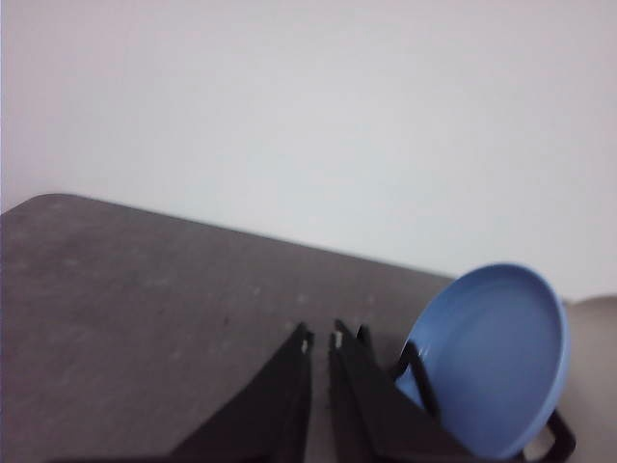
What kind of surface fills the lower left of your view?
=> A dark, speckled tabletop or counter
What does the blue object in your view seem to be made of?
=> It seems to be made of smooth plastic.
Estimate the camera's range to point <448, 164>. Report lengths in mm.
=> about 734 mm
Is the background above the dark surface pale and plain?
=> Yes, the background above the dark surface is pale and plain.
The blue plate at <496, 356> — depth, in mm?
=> about 402 mm
